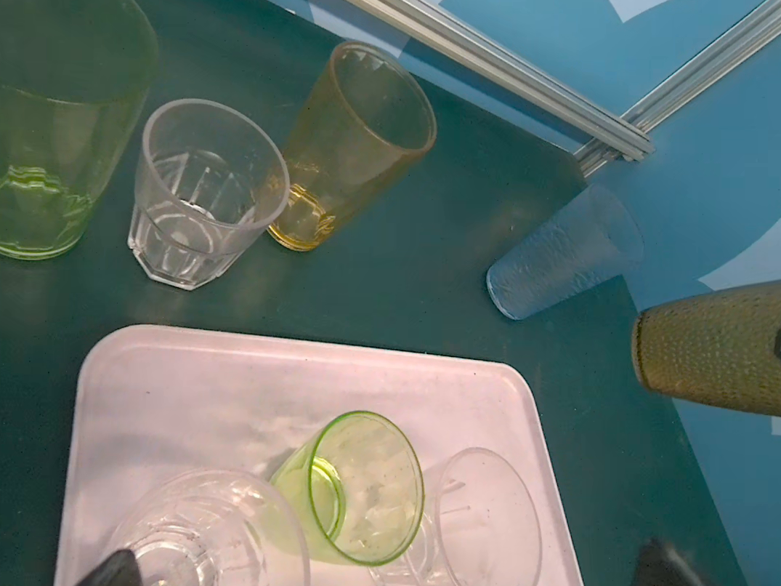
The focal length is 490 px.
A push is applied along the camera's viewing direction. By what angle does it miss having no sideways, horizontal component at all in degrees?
44
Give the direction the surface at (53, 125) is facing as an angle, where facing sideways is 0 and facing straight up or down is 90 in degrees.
2
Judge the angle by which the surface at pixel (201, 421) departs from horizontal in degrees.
1
